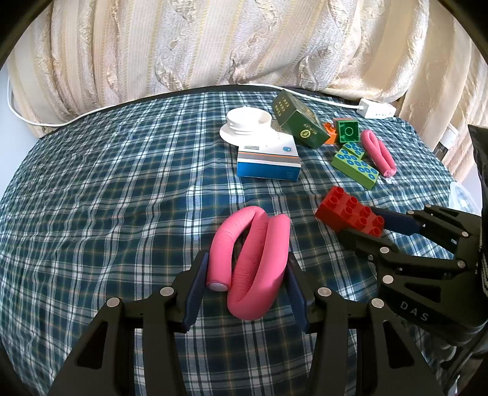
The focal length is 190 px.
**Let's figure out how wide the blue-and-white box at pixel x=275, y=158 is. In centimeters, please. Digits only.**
6

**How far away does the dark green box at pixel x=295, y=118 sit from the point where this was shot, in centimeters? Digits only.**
19

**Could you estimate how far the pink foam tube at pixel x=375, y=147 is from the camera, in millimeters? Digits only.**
207

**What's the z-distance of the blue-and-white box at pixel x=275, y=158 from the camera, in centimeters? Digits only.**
18

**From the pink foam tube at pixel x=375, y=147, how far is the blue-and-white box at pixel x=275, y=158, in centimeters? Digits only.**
16

